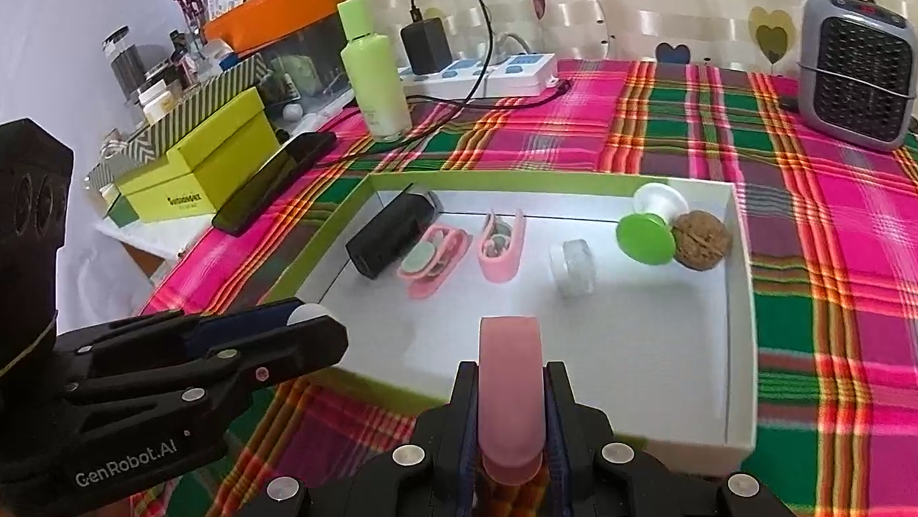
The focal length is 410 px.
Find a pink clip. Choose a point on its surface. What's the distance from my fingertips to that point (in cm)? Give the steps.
Where the fingertips would meet: pixel (509, 385), depth ~ 12.9 cm
Pink clip: pixel (500, 246), depth ~ 23.8 cm
Forward = object depth - fingertip depth = 23.8 - 12.9 = 10.9 cm
Right of the fingertips ~ -0.4 cm
Down from the fingertips ~ -5.1 cm
Straight-line distance = sqrt(forward**2 + right**2 + down**2) = sqrt(10.9**2 + (-0.4)**2 + (-5.1)**2) = 12.0 cm
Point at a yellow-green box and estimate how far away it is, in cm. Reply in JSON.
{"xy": [198, 173], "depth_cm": 36.4}
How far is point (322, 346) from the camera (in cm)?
13.7
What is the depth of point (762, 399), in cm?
15.0
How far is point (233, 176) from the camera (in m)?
0.416
